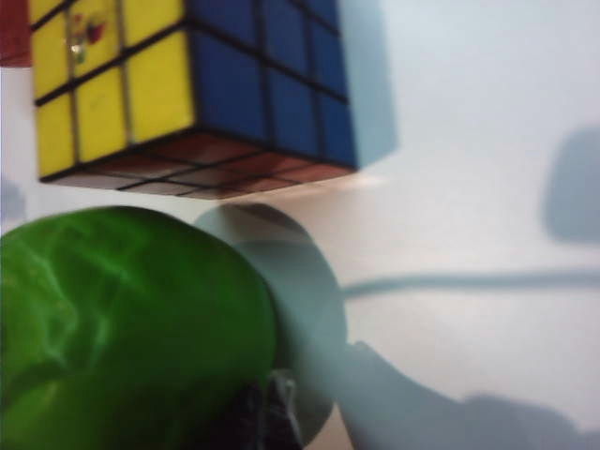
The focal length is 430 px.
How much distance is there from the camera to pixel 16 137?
0.801 ft

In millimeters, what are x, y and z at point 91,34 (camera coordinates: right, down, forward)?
(-45, -40, 89)

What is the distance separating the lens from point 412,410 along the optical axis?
0.111 m

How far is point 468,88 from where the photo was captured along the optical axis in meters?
0.104

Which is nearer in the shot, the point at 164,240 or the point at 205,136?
the point at 205,136

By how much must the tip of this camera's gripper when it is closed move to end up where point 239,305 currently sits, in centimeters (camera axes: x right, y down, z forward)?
(-0.8, -1.7, 1.1)

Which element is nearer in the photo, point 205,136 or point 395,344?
point 205,136

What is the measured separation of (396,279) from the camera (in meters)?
0.114

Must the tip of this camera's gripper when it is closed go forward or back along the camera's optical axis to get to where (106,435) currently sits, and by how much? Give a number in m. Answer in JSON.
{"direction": "back", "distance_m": 0.017}

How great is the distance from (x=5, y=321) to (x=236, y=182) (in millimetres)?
62

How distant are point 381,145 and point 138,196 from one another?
0.109 m

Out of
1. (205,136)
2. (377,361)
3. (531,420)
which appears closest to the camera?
(205,136)

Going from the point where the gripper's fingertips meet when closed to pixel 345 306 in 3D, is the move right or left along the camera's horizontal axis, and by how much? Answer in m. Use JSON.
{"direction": "right", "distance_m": 0.020}

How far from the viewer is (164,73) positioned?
0.251 ft

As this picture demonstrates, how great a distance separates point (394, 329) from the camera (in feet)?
0.373

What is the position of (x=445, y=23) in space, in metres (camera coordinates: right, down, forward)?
(0.035, -0.050, 0.108)

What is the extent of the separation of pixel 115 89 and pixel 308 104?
42mm

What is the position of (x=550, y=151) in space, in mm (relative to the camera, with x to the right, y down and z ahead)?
(54, -16, 94)

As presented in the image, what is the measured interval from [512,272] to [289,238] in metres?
0.064

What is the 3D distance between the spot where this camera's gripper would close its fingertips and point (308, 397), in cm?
3.7

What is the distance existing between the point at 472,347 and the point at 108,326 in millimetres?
81

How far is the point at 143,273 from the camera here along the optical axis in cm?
9.4

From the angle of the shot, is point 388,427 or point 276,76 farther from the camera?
point 388,427

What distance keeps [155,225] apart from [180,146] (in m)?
0.034

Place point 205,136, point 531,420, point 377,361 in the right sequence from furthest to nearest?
point 377,361, point 531,420, point 205,136

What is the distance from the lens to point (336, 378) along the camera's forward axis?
123 millimetres

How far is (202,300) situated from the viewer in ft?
0.325
